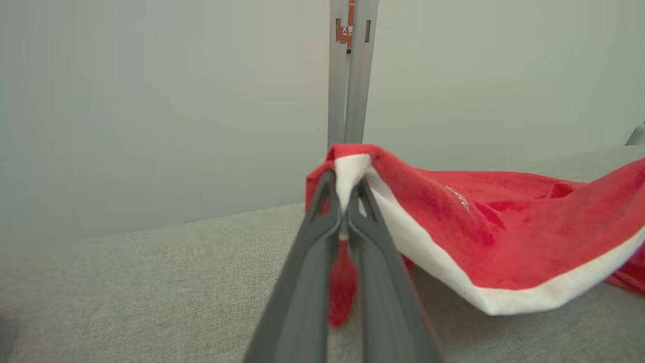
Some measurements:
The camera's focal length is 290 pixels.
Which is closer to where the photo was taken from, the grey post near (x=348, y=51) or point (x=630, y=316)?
point (x=630, y=316)
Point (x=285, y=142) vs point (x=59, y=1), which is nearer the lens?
point (x=59, y=1)
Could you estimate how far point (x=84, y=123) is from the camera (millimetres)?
432 millimetres
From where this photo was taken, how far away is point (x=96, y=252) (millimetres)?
241 millimetres
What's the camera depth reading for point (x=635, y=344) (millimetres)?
171 millimetres
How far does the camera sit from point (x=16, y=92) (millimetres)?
386 millimetres
